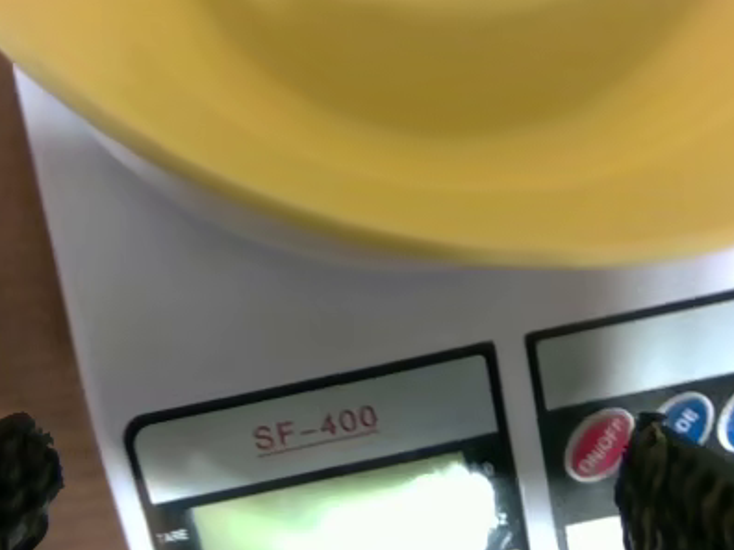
Input: Is the white scale located at (117, 341) to the gripper's left or to its right?
Output: left
